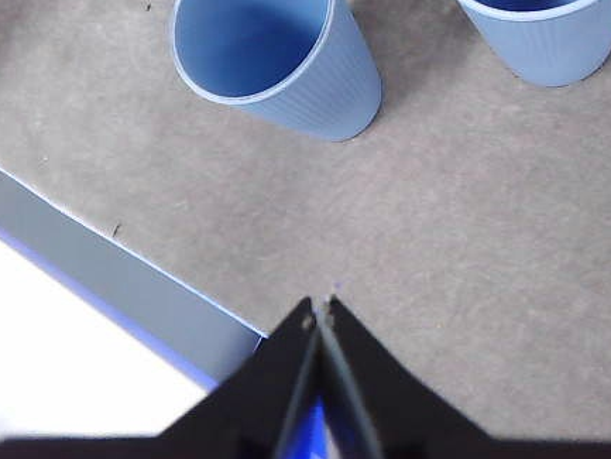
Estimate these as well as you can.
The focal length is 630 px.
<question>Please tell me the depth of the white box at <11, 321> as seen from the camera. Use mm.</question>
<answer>Roughly 451mm.</answer>
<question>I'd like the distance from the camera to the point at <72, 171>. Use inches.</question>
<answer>Roughly 17.7in.</answer>
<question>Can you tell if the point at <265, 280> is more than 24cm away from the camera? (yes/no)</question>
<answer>Yes.</answer>
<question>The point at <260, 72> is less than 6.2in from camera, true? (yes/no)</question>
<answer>No.</answer>
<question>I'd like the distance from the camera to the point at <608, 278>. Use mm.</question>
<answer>Roughly 299mm.</answer>
